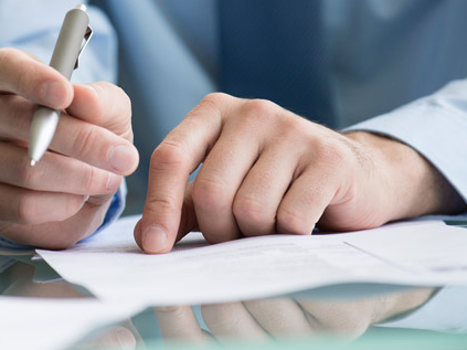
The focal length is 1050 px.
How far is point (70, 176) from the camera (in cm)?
55.1
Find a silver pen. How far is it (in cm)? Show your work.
Location: (65, 66)
Opposite edges: (31, 166), (83, 4)
Size in the image = sqrt((83 - 31)**2 + (166 - 4)**2) = 170 px
Physical size ~ 8.8 cm
Distance from the camera = focal length * physical size / size in the image = 1050 * 8.8 / 170 = 54.4 cm
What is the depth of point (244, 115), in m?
0.587
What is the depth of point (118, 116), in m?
0.568
